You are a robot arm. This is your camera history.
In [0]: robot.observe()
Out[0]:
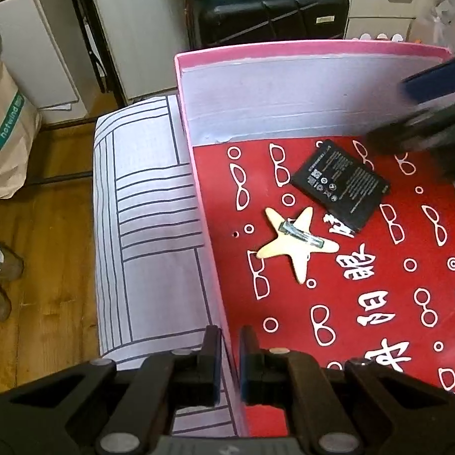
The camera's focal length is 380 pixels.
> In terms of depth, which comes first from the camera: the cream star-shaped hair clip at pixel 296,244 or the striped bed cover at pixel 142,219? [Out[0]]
the cream star-shaped hair clip
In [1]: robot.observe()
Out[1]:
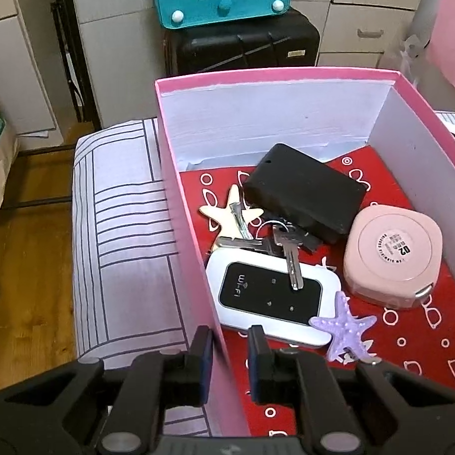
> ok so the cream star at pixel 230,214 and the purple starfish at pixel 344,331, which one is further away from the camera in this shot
the cream star
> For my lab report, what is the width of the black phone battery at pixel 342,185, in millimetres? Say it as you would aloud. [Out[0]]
sixty-two millimetres
